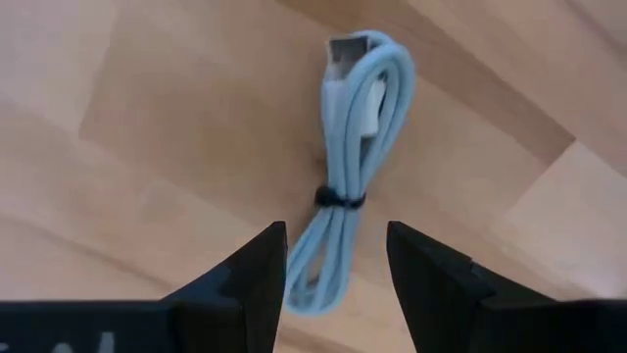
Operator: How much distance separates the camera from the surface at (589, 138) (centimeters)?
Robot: about 11.4 cm
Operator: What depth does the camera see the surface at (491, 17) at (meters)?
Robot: about 0.097 m
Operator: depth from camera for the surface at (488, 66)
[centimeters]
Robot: about 10.3 cm
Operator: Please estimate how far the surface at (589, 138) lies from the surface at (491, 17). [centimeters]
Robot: about 6.0 cm
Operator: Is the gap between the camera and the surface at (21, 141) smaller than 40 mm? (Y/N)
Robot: N
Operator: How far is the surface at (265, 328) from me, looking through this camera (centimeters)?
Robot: about 7.3 cm
